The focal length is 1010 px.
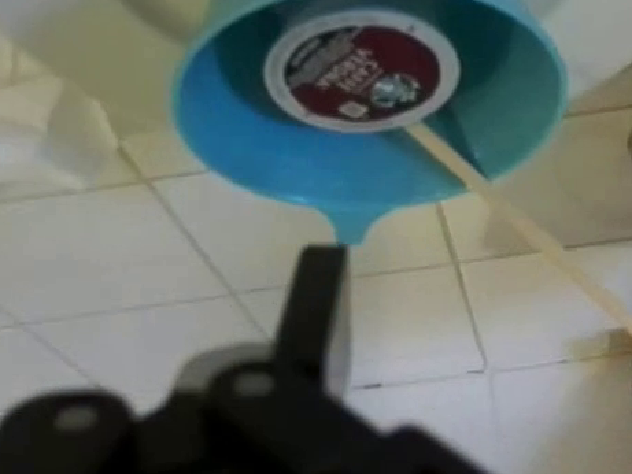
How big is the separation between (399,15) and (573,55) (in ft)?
0.333

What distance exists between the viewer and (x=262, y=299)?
1.671ft

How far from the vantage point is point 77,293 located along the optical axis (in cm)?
49.8

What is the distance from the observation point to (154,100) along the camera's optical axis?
0.329m

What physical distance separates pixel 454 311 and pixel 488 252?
0.068 meters

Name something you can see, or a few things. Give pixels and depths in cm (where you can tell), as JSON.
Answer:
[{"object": "round red-labelled pod", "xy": [359, 71], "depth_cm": 25.1}, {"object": "slim stick", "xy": [565, 265]}]

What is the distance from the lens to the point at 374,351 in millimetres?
575

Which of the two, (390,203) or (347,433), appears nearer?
(347,433)

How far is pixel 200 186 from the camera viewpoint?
413mm

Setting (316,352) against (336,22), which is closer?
(316,352)

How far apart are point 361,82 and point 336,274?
11.8 centimetres

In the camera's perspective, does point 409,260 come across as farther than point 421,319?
No

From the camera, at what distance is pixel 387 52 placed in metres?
0.244

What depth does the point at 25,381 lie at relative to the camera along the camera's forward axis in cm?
59.8

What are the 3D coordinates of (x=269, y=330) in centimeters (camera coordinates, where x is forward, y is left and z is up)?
(54.5, 2.4, -4.9)

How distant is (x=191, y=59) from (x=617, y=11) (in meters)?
0.137

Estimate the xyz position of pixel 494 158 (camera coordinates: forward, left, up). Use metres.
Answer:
(0.273, -0.049, 0.022)

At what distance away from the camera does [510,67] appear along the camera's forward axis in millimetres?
261
